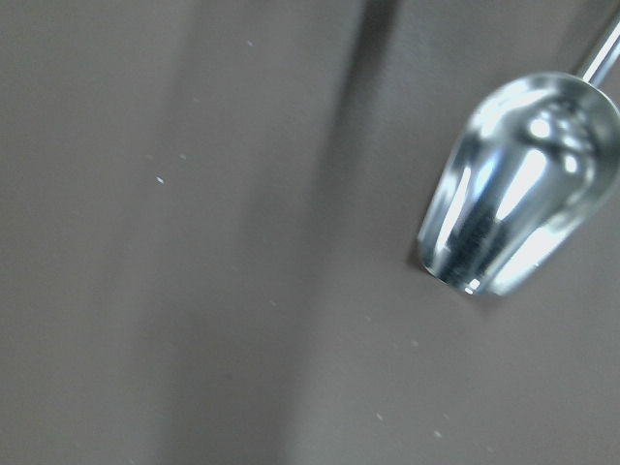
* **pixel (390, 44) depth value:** 0.33 meters.
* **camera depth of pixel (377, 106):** 0.32 meters.
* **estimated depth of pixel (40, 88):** 0.33 meters.
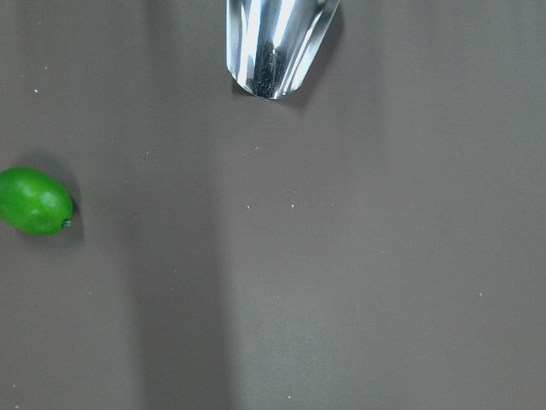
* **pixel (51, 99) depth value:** 0.37 meters.
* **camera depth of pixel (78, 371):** 0.37 meters.
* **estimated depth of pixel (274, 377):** 0.37 meters.
